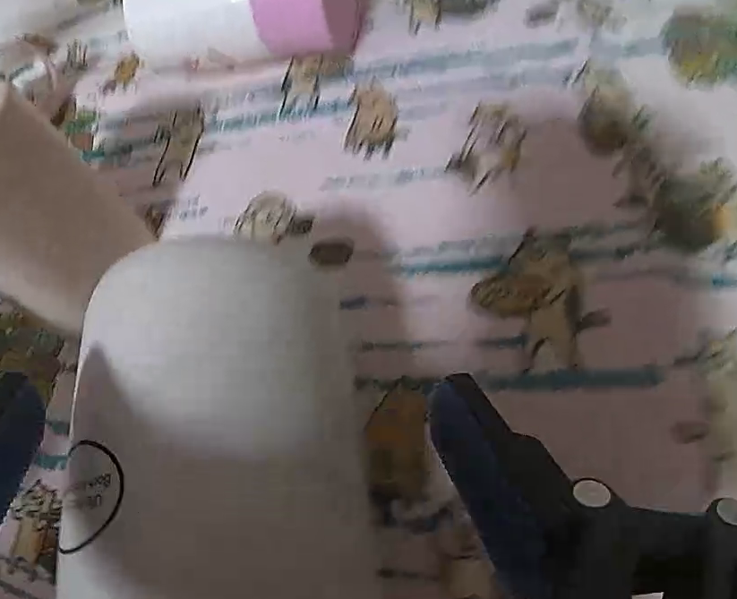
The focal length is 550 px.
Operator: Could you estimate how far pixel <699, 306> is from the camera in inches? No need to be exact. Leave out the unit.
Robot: 6
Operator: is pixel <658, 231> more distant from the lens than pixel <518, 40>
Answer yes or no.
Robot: no
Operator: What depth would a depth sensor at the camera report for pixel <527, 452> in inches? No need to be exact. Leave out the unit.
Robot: 4
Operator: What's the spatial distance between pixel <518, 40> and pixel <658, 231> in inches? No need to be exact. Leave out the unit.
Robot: 5
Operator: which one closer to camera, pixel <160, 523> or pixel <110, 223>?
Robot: pixel <160, 523>
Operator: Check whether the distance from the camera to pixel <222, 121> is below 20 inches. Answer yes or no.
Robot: yes
